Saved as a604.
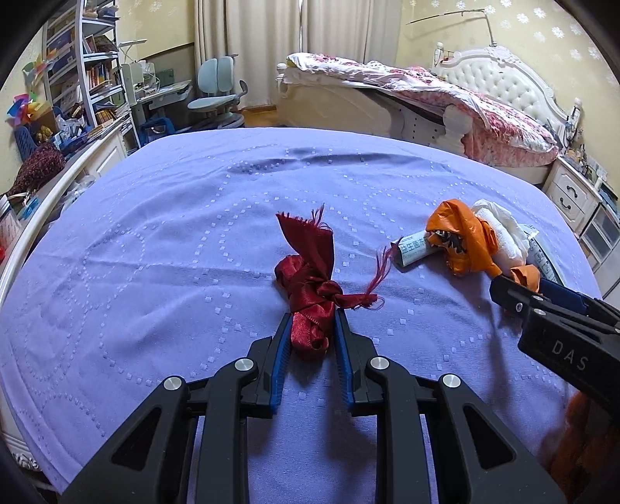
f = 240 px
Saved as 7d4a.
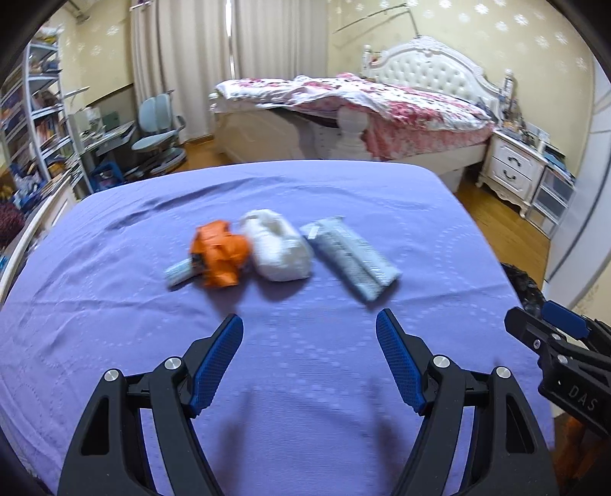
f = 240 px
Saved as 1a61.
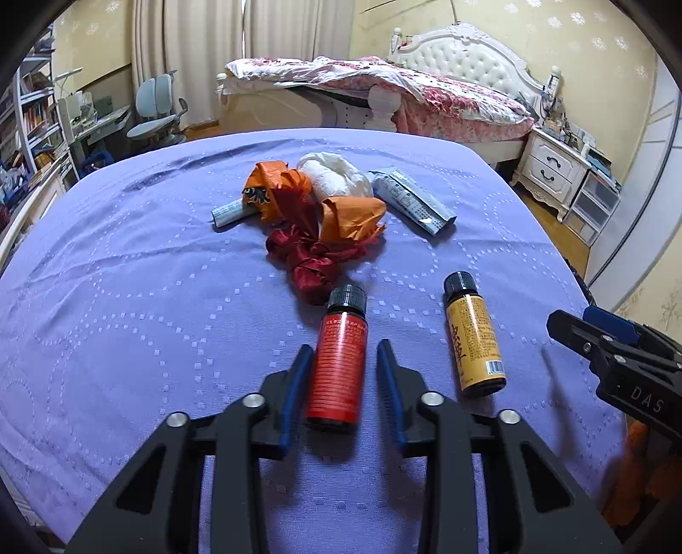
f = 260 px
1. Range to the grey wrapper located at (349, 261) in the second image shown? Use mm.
Approx. 176 millimetres.
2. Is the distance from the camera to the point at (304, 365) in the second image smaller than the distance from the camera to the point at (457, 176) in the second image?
Yes.
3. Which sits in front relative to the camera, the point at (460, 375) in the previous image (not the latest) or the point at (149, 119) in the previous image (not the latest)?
The point at (460, 375) in the previous image (not the latest).
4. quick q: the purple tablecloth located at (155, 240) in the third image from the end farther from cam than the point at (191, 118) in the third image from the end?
No.
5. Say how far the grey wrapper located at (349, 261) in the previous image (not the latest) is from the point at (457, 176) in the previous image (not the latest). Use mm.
Approx. 1662 millimetres.
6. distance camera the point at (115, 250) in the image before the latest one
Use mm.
Approx. 217 millimetres.
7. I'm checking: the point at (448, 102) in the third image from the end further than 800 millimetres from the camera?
No.
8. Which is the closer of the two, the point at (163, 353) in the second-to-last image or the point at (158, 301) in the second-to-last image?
The point at (163, 353) in the second-to-last image.
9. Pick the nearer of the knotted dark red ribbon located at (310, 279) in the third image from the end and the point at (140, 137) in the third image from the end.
The knotted dark red ribbon located at (310, 279) in the third image from the end.
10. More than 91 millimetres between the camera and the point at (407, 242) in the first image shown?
Yes.
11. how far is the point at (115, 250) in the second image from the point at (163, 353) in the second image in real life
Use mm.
Approx. 172 millimetres.
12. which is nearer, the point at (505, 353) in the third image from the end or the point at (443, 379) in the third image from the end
The point at (443, 379) in the third image from the end.
